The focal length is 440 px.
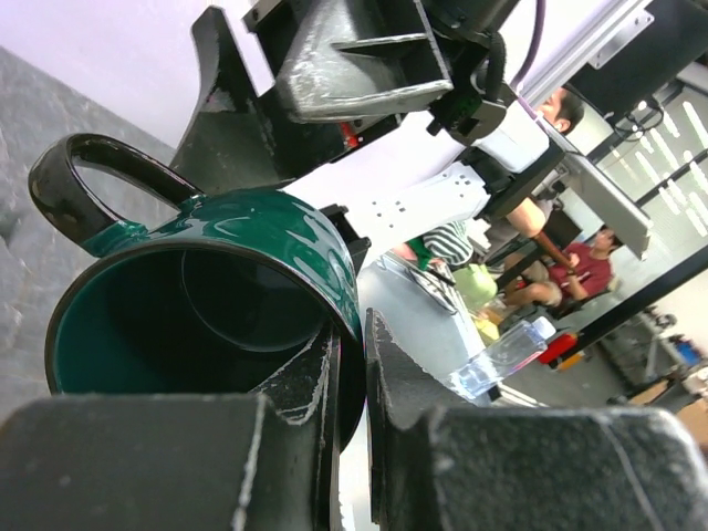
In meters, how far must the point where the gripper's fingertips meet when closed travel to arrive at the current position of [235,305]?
0.063

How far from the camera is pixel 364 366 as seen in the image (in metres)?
0.095

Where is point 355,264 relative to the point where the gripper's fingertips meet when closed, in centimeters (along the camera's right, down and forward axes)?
(-0.3, -2.1, 30.2)

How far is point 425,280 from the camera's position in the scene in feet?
3.075

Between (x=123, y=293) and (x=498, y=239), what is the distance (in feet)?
5.155

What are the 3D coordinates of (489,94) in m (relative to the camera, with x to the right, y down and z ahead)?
(0.094, -0.125, 0.313)

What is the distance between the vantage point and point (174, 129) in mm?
657

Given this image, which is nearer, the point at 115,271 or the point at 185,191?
the point at 115,271

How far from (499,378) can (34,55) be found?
2.628 feet

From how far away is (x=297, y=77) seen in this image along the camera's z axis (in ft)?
0.438

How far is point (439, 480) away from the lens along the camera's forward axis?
3.1cm

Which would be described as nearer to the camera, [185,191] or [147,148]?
[185,191]

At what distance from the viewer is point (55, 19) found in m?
0.541

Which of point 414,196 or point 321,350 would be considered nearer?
point 321,350

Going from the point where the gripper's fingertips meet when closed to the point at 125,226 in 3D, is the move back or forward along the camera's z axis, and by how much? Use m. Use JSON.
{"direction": "back", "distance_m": 0.031}

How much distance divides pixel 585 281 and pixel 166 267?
12.507 ft

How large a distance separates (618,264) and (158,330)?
4.526m

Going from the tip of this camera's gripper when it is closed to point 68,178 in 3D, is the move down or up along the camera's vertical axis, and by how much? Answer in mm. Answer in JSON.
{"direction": "up", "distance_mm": 41}

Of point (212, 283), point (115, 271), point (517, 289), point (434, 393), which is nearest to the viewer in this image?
point (434, 393)

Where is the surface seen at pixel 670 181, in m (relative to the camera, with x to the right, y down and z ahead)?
(2.827, -0.774, 3.903)

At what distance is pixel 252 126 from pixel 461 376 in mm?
619

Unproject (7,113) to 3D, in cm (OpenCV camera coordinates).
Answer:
(-37.0, -16.1, 45.0)

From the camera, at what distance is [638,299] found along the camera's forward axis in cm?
390.5

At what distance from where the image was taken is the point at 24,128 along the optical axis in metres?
0.451

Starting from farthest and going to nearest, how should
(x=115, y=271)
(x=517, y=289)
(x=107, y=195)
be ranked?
(x=517, y=289) → (x=107, y=195) → (x=115, y=271)

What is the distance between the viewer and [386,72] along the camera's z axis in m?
0.174

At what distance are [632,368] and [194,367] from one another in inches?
196.15
